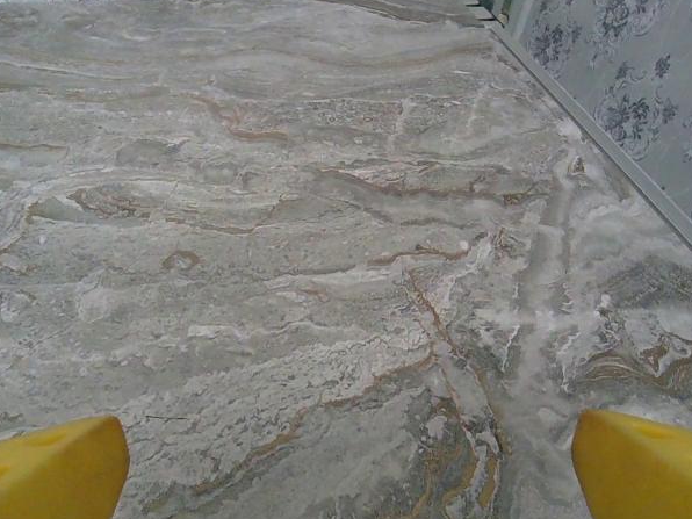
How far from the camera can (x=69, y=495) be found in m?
0.076

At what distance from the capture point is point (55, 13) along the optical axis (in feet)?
1.050

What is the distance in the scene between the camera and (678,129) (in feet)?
0.984

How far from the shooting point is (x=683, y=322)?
7.37 inches

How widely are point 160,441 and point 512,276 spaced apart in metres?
0.151

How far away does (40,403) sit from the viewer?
14.9 cm

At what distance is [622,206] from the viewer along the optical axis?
23.1 cm

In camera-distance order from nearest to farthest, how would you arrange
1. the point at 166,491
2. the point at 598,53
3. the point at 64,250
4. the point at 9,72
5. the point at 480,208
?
the point at 166,491 → the point at 64,250 → the point at 480,208 → the point at 9,72 → the point at 598,53

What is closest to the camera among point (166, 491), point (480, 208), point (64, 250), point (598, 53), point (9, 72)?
point (166, 491)

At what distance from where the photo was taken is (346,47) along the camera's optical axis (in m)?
0.317

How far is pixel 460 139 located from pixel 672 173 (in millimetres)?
166

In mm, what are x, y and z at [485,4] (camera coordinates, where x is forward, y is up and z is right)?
(434, 245, 134)

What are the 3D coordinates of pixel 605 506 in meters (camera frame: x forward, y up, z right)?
(0.084, -0.047, 0.049)

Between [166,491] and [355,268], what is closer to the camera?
[166,491]

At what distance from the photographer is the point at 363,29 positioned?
33.6 centimetres

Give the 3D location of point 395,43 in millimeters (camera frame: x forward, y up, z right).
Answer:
(324, 154, 35)

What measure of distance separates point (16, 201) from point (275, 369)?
147 millimetres

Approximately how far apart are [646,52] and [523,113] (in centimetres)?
12.1

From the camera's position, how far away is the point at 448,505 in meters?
0.137

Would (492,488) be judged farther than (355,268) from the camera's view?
No

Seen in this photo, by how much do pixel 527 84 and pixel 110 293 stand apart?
0.915 ft

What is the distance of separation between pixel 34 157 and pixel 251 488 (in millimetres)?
195
